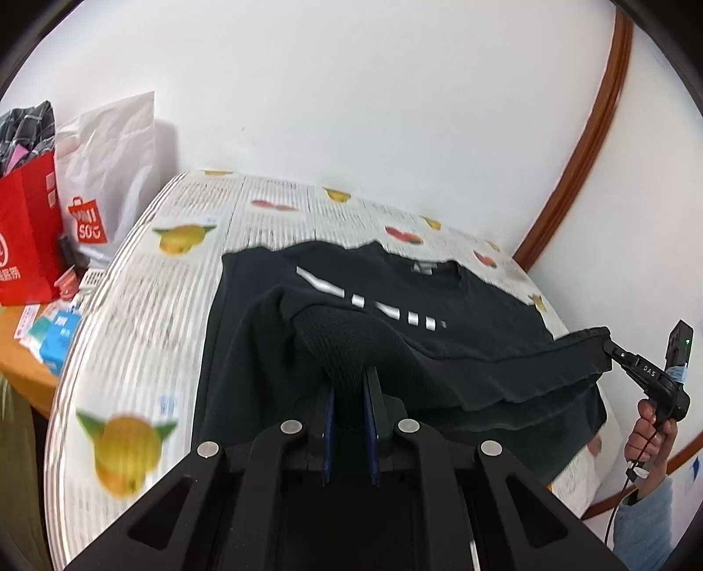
(1) Find the distance between the fruit-print cloth at pixel x=145, y=307 and the camera. [centimetres]
Solution: 19.9 cm.
(2) I'd like the distance from the camera to the black sweatshirt at pixel x=351, y=281. [centimetres]
Solution: 30.9 cm.
(3) How far are the fruit-print cloth at pixel x=145, y=307 and the black sweatshirt at pixel x=351, y=281 from each other (centimetres)?
Solution: 22.3 cm.
(4) Determine whether the point at x=231, y=477 or the point at x=400, y=300 is closer to the camera.
Solution: The point at x=231, y=477.
